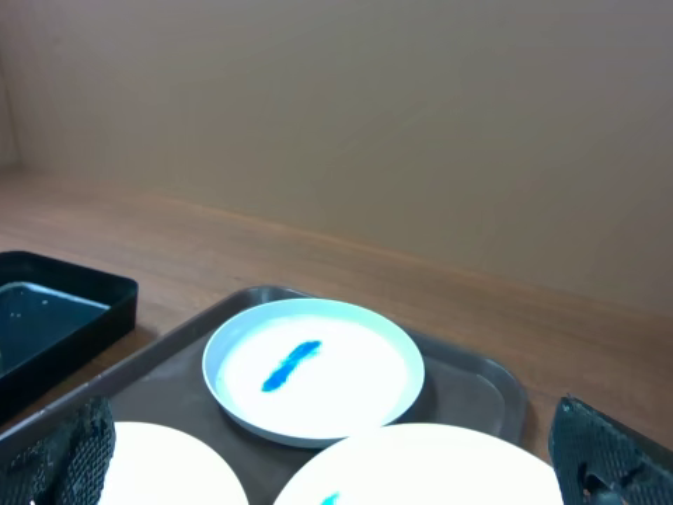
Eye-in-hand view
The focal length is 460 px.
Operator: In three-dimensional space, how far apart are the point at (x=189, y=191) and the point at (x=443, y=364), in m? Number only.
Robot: 0.550
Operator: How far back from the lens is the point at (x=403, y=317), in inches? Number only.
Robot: 19.5
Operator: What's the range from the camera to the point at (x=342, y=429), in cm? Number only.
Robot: 33.5
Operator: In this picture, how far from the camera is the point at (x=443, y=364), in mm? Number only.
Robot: 423
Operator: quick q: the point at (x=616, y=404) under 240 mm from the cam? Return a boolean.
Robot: False
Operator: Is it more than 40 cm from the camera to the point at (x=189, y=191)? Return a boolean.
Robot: True
